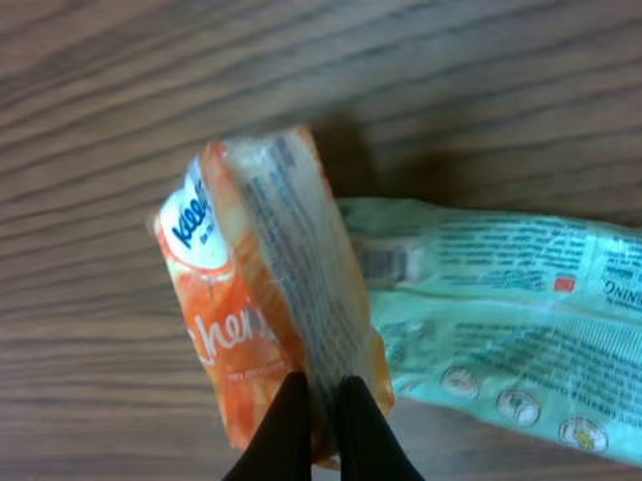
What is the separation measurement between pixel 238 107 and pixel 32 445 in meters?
0.196

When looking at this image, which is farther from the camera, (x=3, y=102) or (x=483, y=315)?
(x=3, y=102)

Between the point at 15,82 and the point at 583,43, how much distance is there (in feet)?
0.636

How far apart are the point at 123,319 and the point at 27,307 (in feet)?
0.149

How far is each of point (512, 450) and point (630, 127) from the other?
12.9 centimetres

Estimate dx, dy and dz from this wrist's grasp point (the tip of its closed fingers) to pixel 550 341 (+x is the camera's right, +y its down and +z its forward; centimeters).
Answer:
(6.4, -0.5, 3.0)

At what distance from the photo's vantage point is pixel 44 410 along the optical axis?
0.208 meters

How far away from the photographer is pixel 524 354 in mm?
127

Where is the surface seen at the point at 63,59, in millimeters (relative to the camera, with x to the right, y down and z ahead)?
(-91, -64, 156)

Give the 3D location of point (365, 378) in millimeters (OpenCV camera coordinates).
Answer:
(10, 32, 101)

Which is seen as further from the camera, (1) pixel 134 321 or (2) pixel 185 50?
(1) pixel 134 321

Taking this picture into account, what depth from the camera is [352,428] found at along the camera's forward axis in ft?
0.232

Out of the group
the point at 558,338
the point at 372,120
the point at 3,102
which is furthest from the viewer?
the point at 3,102

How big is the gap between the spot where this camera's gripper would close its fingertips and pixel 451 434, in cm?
10.4

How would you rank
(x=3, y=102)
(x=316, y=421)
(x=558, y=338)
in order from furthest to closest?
(x=3, y=102), (x=558, y=338), (x=316, y=421)

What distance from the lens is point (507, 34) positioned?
0.129 metres

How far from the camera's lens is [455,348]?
0.134 meters

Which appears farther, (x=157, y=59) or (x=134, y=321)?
(x=134, y=321)

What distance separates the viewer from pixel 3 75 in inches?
6.35

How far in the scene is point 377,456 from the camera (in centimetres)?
6.2

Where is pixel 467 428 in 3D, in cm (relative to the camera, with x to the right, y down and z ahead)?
(5.9, 7.6, 17.2)

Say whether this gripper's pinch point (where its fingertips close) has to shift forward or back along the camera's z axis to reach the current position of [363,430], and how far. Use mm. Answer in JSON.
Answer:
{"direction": "back", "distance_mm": 26}

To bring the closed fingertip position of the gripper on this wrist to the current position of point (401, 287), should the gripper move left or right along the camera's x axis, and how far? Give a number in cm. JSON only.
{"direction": "right", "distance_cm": 2.2}

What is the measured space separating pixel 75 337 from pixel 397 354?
0.464 ft

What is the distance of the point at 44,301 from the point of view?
0.189 metres

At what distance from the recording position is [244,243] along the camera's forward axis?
0.088 m

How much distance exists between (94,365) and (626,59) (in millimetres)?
232
